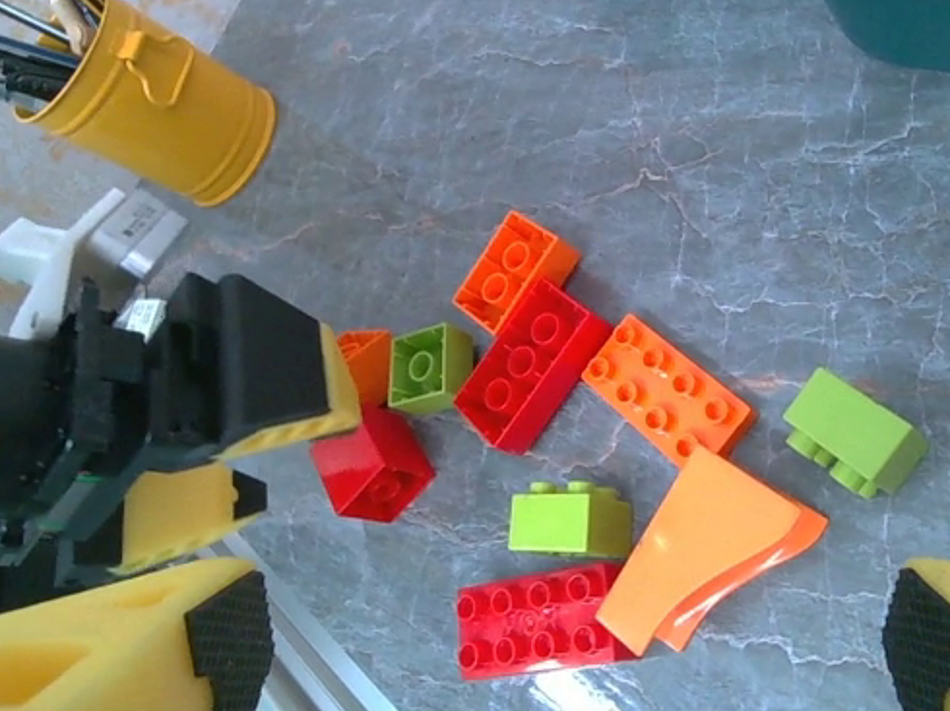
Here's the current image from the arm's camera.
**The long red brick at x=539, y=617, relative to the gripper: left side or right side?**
Left

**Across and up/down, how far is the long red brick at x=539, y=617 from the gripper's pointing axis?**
1.2 centimetres left, 13.6 centimetres down

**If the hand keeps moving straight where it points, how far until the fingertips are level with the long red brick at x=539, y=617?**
11.9 centimetres

